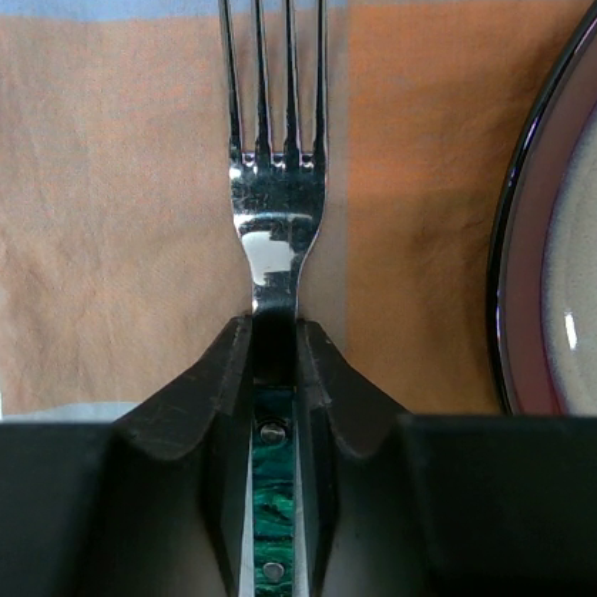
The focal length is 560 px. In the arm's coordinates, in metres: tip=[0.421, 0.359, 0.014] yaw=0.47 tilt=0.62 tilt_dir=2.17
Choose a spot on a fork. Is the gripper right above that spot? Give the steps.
Fork: at (277, 198)
Going straight down, the gripper lands at: (274, 331)
Gap right in the picture ≈ 0.003 m
Gap up in the picture ≈ 0.037 m
Picture right, in the arm's axes = (cos(yaw), sin(yaw)) = (cos(0.47), sin(0.47)) = (0.892, 0.453)
Picture up, in the arm's axes = (-sin(yaw), cos(yaw)) = (-0.453, 0.892)
Move = gap right × picture right + gap up × picture up = 0.003 × (0.892, 0.453) + 0.037 × (-0.453, 0.892) = (-0.014, 0.034) m
New position = tip + move = (0.421, 0.359) + (-0.014, 0.034) = (0.407, 0.393) m
Distance to move = √((-0.014)² + 0.034²) = 0.037 m
Lined up (within 0.02 m)? 0.037 ≥ 0.02, so no
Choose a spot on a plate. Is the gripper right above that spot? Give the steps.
Plate: at (525, 255)
Going straight down, the gripper lands at: (274, 331)
Gap right in the picture ≈ 0.060 m
Gap up in the picture ≈ 0.023 m
Picture right, in the arm's axes = (cos(yaw), sin(yaw)) = (cos(0.47), sin(0.47)) = (0.892, 0.453)
Picture up, in the arm's axes = (-sin(yaw), cos(yaw)) = (-0.453, 0.892)
Move = gap right × picture right + gap up × picture up = 0.060 × (0.892, 0.453) + 0.023 × (-0.453, 0.892) = (0.043, 0.048) m
New position = tip + move = (0.421, 0.359) + (0.043, 0.048) = (0.464, 0.407) m
Distance to move = √(0.043² + 0.048²) = 0.064 m
Lined up (within 0.02 m)? 0.064 ≥ 0.02, so no
